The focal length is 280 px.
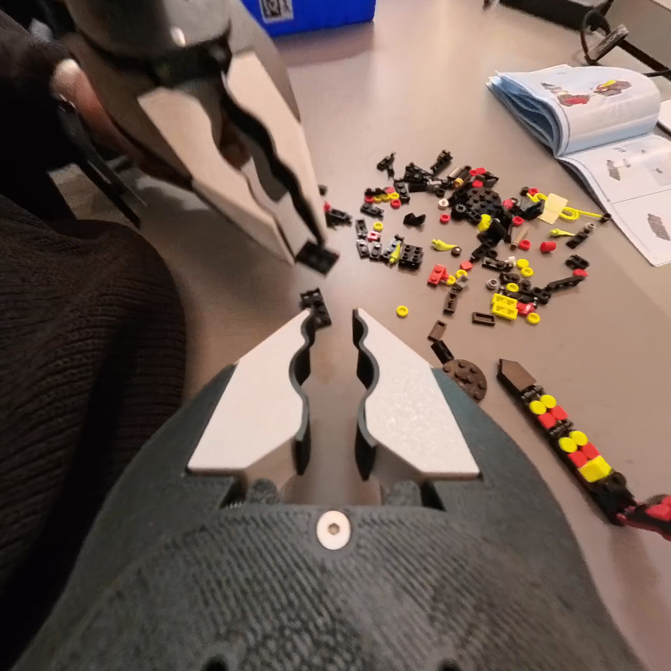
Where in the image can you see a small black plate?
(316, 307)

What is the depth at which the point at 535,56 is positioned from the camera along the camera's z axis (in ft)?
1.117

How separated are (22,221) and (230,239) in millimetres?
145

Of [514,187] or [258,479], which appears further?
[514,187]

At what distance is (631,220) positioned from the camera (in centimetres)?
23.7

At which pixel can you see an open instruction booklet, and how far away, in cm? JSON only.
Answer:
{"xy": [599, 120], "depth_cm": 26.0}

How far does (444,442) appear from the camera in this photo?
0.228 feet

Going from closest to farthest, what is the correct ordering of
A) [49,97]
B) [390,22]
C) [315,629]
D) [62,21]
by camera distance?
[315,629] → [62,21] → [49,97] → [390,22]

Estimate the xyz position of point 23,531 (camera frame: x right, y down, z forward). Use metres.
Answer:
(-0.122, 0.077, 0.110)

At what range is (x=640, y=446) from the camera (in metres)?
0.171

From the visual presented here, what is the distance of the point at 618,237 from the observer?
0.762ft

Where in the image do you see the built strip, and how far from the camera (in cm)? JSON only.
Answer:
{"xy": [566, 435], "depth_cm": 16.9}

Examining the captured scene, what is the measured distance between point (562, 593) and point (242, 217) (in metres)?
0.172

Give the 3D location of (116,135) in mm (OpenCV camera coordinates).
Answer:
(-162, -148, 208)

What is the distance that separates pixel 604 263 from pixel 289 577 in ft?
0.981

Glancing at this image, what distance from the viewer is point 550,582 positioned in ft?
0.154

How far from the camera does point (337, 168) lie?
281mm

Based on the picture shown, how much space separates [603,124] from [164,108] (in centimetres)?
36.5

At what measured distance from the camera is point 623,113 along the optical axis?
0.262 metres

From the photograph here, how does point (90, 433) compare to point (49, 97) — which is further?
point (49, 97)
